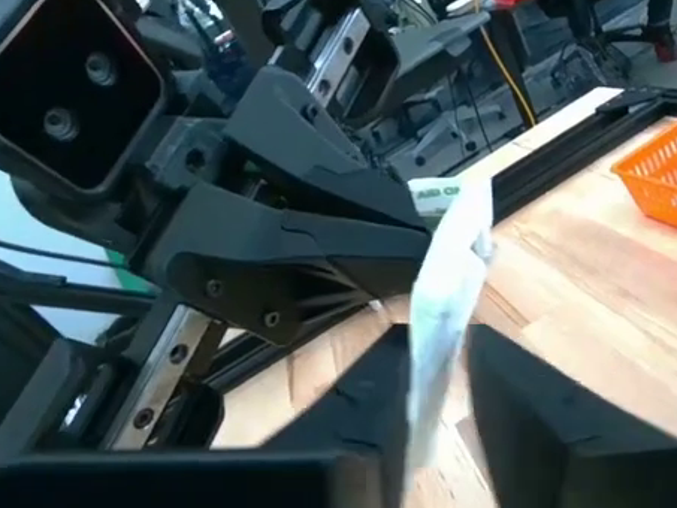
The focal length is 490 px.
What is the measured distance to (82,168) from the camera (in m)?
0.140

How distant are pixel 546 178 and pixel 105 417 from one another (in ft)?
1.740

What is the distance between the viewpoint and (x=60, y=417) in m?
0.131

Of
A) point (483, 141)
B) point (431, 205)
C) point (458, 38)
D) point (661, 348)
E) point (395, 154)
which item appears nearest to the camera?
point (431, 205)

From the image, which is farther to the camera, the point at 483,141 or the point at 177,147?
the point at 483,141

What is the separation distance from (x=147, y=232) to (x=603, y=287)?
366mm

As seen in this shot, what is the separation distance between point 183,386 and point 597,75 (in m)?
2.253

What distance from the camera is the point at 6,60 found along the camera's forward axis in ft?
0.392

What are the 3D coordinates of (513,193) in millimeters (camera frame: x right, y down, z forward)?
(210, -73, 560)

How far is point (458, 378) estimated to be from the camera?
15.48 inches

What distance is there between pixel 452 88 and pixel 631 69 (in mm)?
1473

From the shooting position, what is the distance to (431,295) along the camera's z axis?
0.096m

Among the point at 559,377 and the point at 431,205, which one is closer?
the point at 559,377

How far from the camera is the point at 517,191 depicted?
0.557 metres

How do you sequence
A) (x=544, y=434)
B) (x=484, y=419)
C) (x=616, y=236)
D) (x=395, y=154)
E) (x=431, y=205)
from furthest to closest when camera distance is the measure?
(x=395, y=154), (x=616, y=236), (x=431, y=205), (x=484, y=419), (x=544, y=434)

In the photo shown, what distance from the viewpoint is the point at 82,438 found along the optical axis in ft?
0.447

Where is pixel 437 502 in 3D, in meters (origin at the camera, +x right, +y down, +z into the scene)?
(0.066, 0.166, 0.315)

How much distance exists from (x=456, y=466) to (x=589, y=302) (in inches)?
6.81

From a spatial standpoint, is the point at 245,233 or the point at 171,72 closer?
the point at 245,233

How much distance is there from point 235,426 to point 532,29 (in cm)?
314.0

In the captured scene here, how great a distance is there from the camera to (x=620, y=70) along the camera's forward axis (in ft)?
6.189

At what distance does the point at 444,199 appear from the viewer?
0.117 m

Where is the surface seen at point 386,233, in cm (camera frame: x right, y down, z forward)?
(1.2, -0.5, 12.1)
